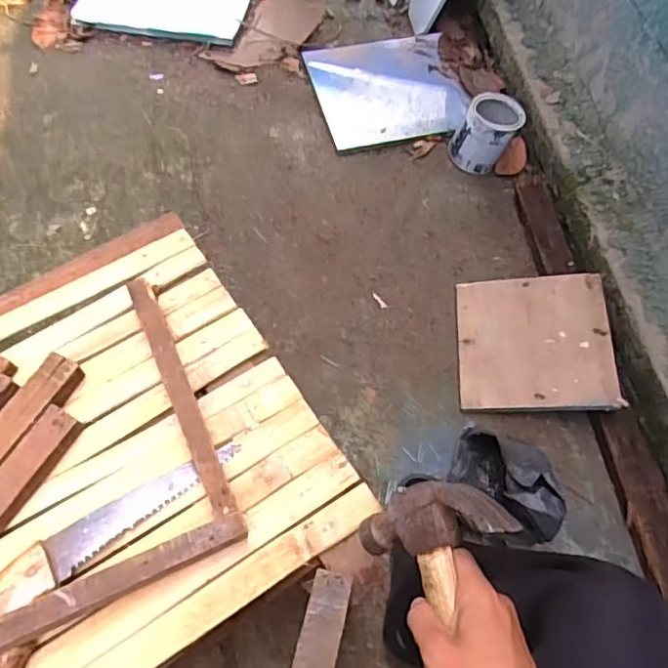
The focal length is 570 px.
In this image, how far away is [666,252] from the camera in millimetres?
951

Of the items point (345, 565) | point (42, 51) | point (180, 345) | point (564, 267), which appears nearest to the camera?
point (345, 565)

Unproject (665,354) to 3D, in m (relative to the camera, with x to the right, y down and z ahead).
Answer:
(0.528, 0.033, 0.908)

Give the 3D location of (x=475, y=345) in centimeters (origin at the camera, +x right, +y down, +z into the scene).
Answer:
(24.6, 2.0, 99.6)

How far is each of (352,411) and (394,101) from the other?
2.329 ft

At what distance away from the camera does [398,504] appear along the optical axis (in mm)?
436

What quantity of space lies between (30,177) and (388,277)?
754 mm

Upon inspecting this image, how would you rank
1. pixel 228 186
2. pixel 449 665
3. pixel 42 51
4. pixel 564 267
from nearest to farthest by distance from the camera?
pixel 449 665, pixel 564 267, pixel 228 186, pixel 42 51

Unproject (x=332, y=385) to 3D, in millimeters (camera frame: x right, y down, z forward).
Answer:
(-3, 90, 996)

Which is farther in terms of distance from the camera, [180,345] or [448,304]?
[448,304]

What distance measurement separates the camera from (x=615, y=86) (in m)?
1.022

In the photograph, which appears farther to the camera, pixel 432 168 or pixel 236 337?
pixel 432 168

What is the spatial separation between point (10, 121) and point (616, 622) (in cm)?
138.8

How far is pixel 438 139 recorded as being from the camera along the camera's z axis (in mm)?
1221

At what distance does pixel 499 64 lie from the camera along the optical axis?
4.161ft

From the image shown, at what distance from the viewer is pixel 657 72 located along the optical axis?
36.15 inches

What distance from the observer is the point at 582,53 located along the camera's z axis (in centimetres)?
109.9

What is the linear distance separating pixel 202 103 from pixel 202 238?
36.6cm

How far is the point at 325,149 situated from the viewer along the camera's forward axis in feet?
3.962

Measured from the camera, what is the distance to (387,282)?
1.070m

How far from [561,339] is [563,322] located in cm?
3.1

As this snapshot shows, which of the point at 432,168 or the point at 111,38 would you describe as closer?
the point at 432,168

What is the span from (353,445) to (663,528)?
496 millimetres
